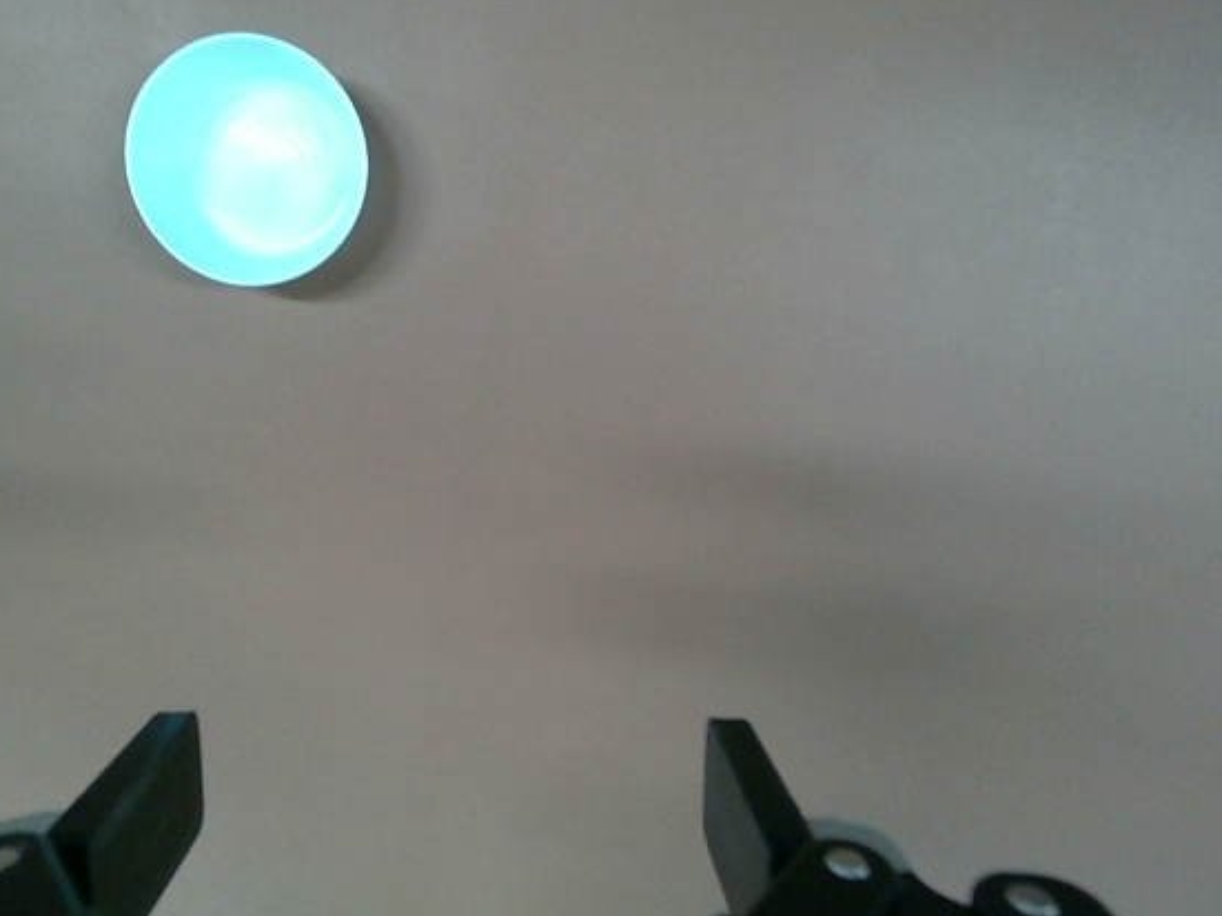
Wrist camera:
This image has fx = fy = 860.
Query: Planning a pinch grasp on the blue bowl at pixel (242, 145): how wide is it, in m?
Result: Best guess: 0.120 meters.
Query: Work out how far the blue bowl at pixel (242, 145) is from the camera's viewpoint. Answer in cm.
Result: Around 45.4 centimeters.
